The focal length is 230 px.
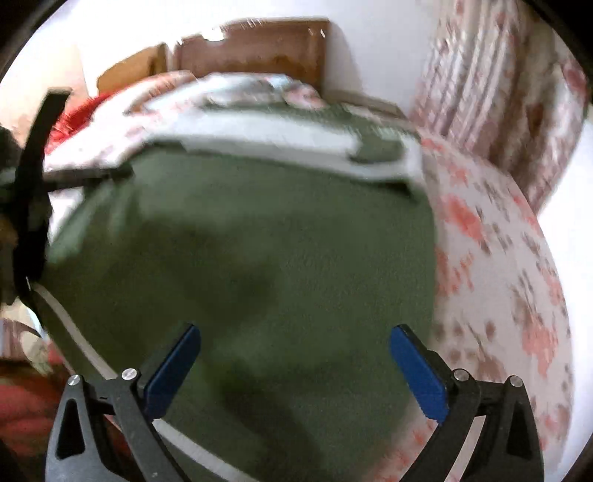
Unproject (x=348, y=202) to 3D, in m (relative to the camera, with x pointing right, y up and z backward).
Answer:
(0.047, 0.050, -0.193)

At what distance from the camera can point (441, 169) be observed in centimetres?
27.3

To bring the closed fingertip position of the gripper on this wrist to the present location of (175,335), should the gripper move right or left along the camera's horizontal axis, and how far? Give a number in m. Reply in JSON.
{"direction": "left", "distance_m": 0.054}

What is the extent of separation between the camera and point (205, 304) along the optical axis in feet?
0.444

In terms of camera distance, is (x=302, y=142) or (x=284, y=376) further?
(x=302, y=142)

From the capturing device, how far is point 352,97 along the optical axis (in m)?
1.211

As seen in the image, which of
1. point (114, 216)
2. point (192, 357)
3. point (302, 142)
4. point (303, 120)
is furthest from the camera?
point (303, 120)

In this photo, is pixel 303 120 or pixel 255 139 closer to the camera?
pixel 255 139

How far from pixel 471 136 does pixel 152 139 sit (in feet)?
2.068

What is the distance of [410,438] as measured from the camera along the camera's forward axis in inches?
3.68

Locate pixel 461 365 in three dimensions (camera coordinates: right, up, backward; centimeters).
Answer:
(12.2, -7.8, -12.0)

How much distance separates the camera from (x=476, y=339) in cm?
13.1

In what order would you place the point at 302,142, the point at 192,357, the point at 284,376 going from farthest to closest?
the point at 302,142, the point at 284,376, the point at 192,357

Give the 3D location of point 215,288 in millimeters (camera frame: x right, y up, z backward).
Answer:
(-51, -19, -141)

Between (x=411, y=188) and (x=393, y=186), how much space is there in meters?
0.019

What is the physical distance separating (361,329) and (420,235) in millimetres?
103

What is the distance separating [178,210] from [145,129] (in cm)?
34.5

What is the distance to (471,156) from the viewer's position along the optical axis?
1.105ft

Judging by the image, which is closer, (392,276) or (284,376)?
(284,376)

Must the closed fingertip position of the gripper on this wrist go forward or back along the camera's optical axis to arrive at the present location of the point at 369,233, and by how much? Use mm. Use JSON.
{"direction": "forward", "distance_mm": 43}

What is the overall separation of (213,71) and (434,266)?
2125 millimetres

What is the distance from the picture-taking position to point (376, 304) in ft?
0.456

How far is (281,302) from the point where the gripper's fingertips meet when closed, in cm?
1.6

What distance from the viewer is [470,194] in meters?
0.245

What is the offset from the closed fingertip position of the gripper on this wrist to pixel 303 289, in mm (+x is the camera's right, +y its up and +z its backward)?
(5, 17, -14)

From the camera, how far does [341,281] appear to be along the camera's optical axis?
0.147 metres

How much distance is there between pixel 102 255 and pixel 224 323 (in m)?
0.141
